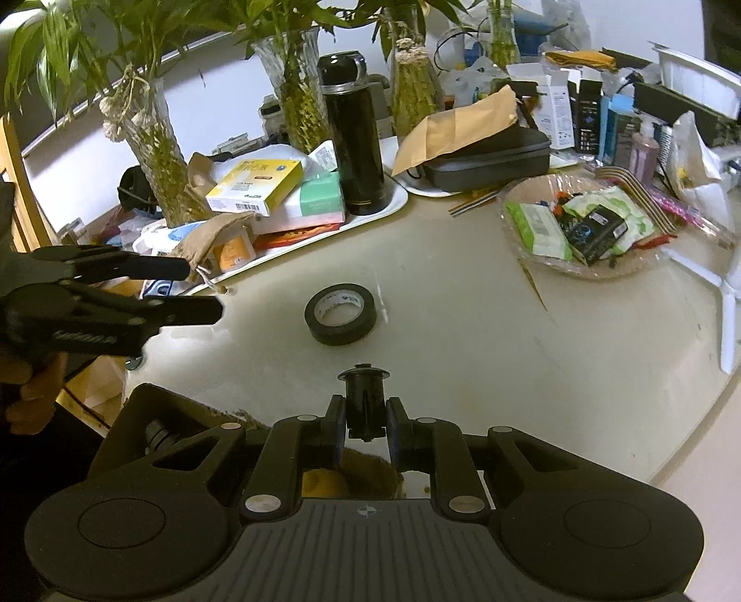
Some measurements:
### Horizontal position check: is the dark case at (x=513, y=153) right or left of the box at (x=258, y=184) in the image?
right

### Can you tell me if the black tape roll is too wide for a gripper that opens to 10 centimetres?
no

### Please state whether the black tape roll is down or up from the box at (x=258, y=184) in the image frame.
down

### In the photo, is the black flask further right or further left than the dark case at (x=513, y=153)?
left

### in the photo, does the dark case at (x=513, y=153) have to go down or up to get to the black tape roll?
down

